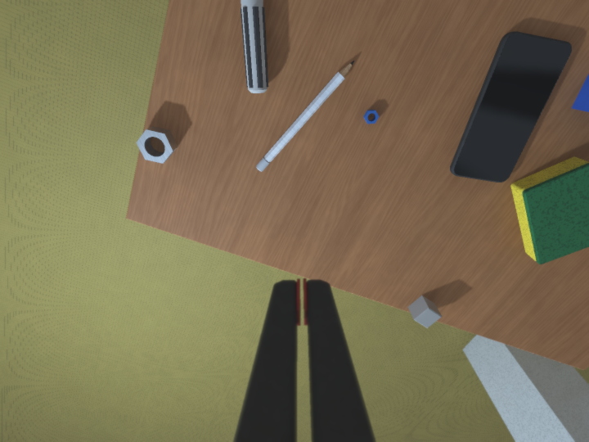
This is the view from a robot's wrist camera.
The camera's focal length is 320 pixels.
### The phone: does the gripper go up or down in its camera picture to point straight at it?
up

### to reach the nut at pixel 374,119 the gripper should move how much each direction in its frame
Give it in millimetres. Count right and down and forward as positive.
(+78, -3, +268)

### Check the distance from my fingertips to the sponge at pixel 554,209. Give it in millimetres.
390

### The pencil: lateral and vertical shift needed to align the TCP, in millimetres? Count right and down as positive.
(+5, -6)

